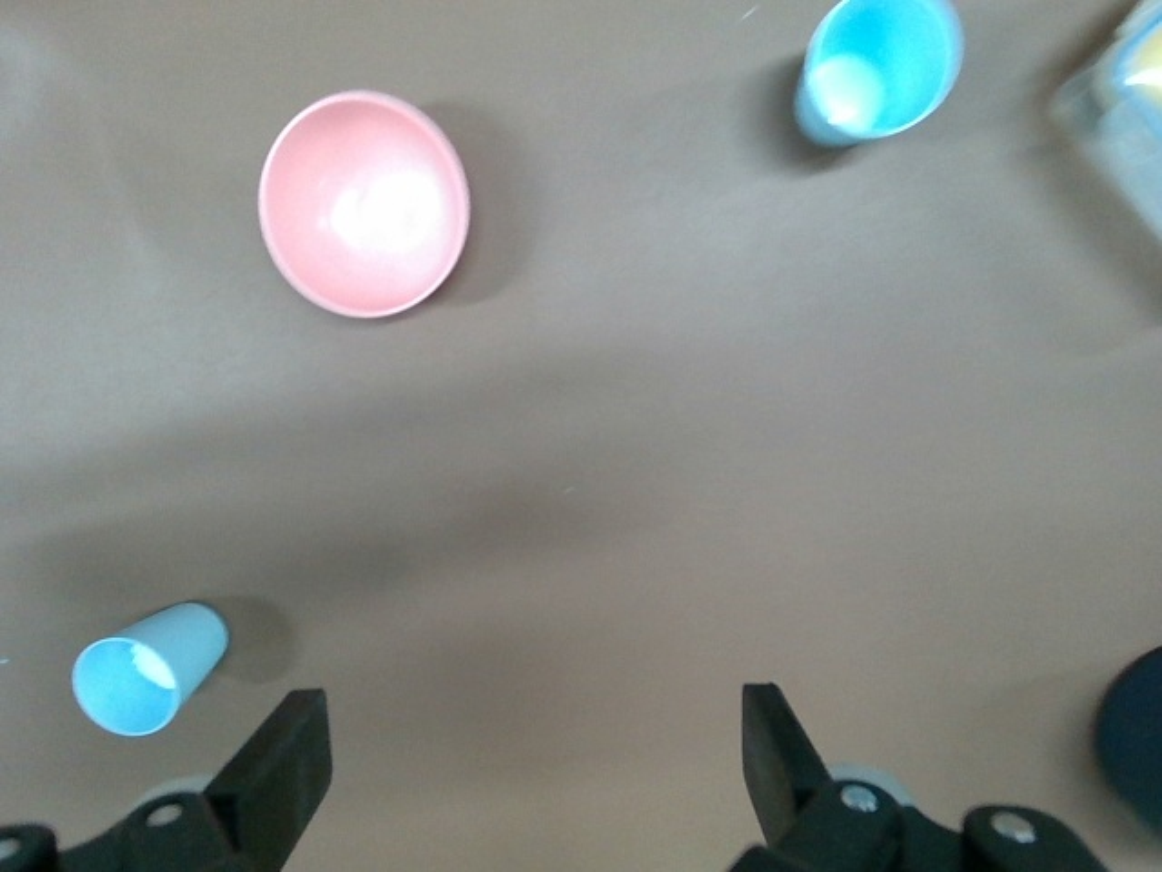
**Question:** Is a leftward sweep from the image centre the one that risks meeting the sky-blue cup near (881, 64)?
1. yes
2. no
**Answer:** 2

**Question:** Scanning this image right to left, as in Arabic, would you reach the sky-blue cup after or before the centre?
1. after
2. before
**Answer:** 2

